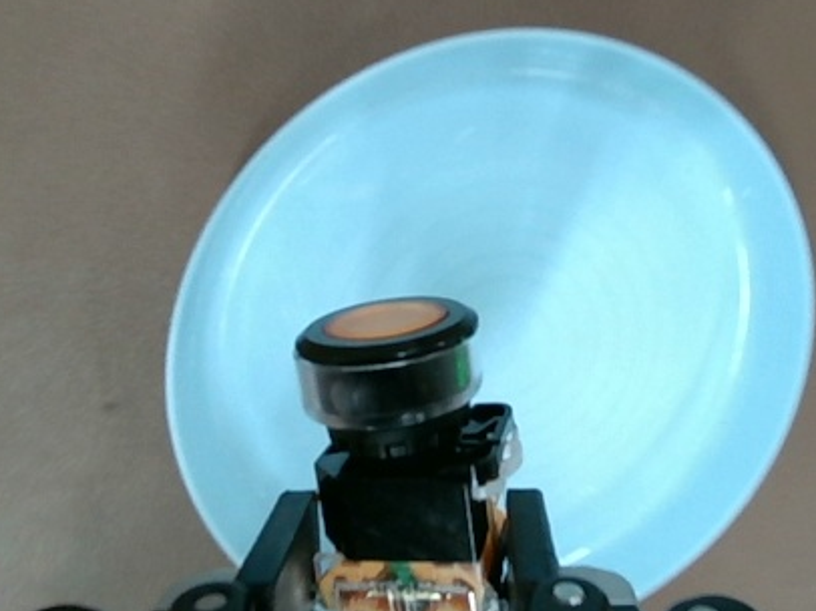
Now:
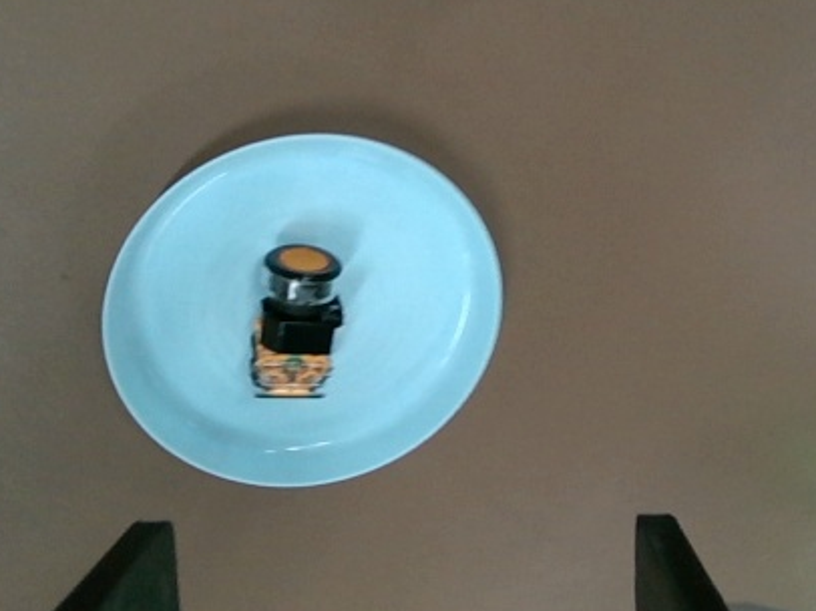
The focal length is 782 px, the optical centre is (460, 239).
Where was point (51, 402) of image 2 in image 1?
[149, 605]
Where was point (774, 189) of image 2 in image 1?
out of view
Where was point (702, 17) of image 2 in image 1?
out of view
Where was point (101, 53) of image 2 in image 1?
[36, 20]
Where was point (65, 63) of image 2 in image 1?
out of view
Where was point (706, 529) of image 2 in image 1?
out of view
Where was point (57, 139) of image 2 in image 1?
[15, 189]
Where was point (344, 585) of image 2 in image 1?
out of view
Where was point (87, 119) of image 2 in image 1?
[52, 141]
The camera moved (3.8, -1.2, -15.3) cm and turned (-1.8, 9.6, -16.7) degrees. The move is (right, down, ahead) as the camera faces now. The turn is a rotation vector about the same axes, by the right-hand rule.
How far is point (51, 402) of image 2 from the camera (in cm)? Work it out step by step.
In image 1: (149, 605)
Lens distortion: small
Without the rotation = (149, 605) rotated by (1.8, -9.6, 16.7) degrees = (-109, 477)
Parallax in x = -109 - 51 = -160 px
Pixels from centre = -109 - 460 = -569 px
Depth = (focal length · move right - pixels from centre · move ahead) / parallax = (782 · 3.8 - (-569) · (-15.3)) / (-160) = (2971.6 - 8705.7) / (-160) = -5734.1 / (-160) = 35.8 cm
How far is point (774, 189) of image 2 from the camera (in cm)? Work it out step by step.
In image 1: out of view, so can't triangulate
Depth by eye ≈ 44.0 cm
